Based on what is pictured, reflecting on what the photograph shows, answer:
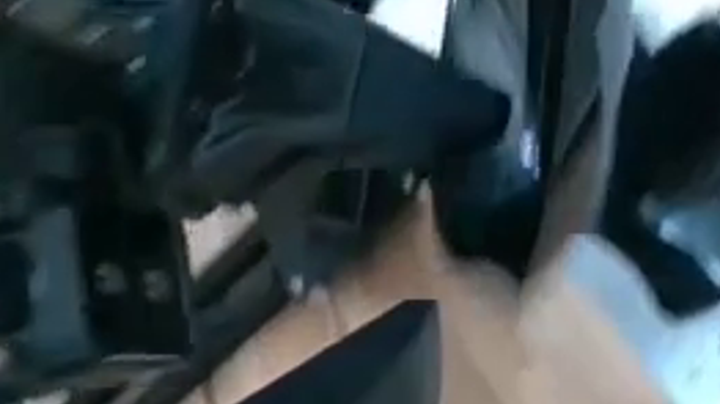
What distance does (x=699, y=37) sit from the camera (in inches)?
11.91

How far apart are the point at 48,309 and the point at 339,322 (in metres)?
0.40

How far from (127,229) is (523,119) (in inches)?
4.35

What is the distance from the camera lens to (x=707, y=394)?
0.949 feet

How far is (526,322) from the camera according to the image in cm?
52.6

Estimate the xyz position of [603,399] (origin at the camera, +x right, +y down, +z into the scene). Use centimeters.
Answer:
(13.1, 10.8, 47.0)

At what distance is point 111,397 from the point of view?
0.75 m

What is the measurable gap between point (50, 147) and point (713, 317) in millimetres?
212

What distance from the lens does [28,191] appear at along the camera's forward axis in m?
0.24

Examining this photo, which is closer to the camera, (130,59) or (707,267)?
(130,59)

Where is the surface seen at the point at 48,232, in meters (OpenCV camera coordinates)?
(-0.074, 0.007, 0.246)

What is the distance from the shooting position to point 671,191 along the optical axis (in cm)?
31.2

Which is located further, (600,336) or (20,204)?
(600,336)

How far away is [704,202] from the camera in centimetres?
30.2

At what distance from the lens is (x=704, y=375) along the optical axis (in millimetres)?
292

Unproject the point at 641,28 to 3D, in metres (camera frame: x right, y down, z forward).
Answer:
(0.125, -0.078, 0.381)

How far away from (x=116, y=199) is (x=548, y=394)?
313 mm

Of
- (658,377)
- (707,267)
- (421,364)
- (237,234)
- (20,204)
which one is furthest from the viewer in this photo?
(237,234)

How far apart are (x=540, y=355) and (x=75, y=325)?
0.32 m

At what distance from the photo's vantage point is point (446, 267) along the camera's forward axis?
0.59 m

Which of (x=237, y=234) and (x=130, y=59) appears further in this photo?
(x=237, y=234)

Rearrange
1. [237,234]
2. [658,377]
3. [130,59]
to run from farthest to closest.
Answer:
1. [237,234]
2. [658,377]
3. [130,59]
